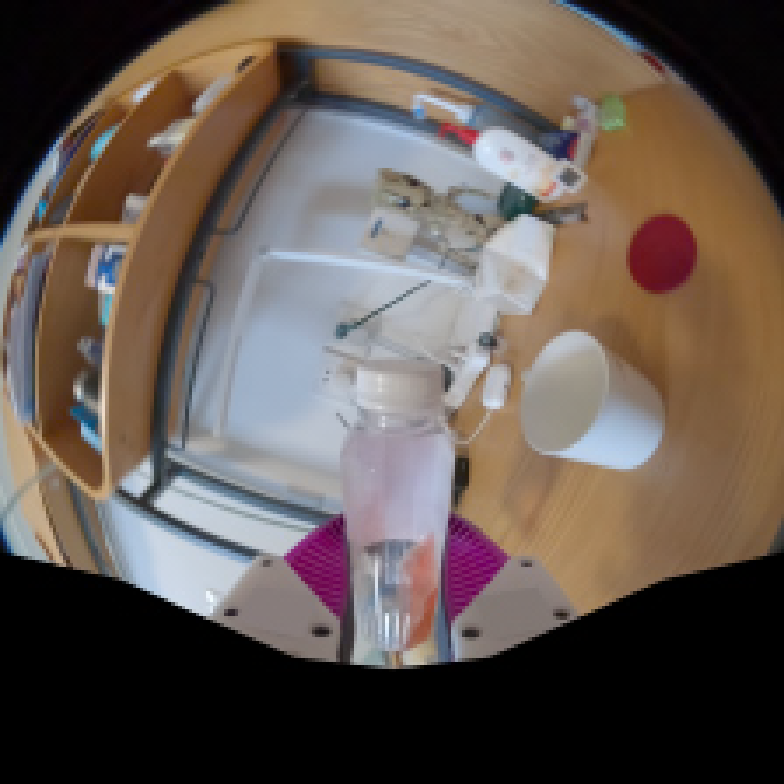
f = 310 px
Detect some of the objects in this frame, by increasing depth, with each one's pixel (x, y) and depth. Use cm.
1. white cup: [579, 400]; 17.6 cm
2. white plastic bottle: [502, 152]; 28.9 cm
3. white power adapter: [498, 379]; 36.6 cm
4. green object: [516, 201]; 39.6 cm

